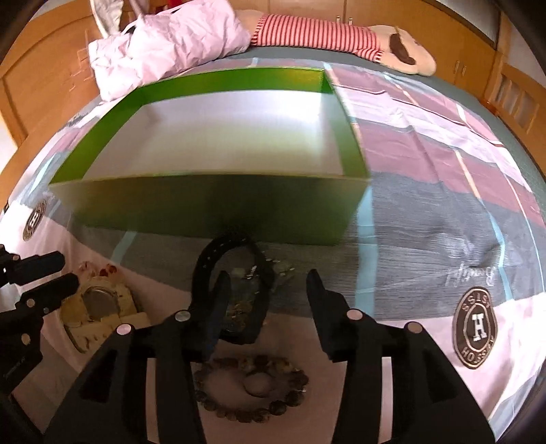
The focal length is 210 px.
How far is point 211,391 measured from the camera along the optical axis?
9.9cm

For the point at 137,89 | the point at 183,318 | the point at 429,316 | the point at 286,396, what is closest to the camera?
the point at 183,318

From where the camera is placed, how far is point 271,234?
0.15 m

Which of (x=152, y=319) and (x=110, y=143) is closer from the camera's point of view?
(x=152, y=319)

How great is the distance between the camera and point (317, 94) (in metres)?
0.23

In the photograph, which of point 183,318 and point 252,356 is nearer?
point 183,318

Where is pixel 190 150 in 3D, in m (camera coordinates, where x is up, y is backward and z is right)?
(0.085, -0.225, -0.093)

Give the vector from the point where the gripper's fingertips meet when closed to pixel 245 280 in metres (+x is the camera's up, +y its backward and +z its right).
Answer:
(-0.003, -0.011, -0.018)

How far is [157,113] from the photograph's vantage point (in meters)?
0.26

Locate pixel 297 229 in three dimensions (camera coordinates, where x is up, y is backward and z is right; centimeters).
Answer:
(-0.4, -13.8, 1.8)

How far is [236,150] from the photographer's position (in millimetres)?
219

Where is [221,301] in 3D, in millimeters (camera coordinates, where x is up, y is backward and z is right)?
(-37, -93, -23)

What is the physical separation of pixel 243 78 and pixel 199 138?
9.6cm

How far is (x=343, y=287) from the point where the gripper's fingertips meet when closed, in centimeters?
5.2

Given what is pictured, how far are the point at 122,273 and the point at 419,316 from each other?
0.24m

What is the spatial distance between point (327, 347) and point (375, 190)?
16.1 cm

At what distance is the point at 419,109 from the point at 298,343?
481mm

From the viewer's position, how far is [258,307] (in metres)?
0.12

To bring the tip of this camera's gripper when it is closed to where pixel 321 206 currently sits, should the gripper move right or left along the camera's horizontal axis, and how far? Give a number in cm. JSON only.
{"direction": "right", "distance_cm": 2.8}

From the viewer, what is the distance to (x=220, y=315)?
0.284 ft

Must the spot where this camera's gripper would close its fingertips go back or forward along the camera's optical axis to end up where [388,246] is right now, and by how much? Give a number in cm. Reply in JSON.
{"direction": "forward", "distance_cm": 2.2}

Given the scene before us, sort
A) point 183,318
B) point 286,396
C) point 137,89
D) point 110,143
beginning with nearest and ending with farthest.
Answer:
point 183,318 → point 286,396 → point 110,143 → point 137,89

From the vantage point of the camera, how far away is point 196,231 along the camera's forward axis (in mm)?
153

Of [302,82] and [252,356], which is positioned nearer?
[252,356]

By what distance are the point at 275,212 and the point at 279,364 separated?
0.09m

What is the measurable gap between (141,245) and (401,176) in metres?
0.27

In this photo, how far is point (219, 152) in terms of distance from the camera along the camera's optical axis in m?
0.22
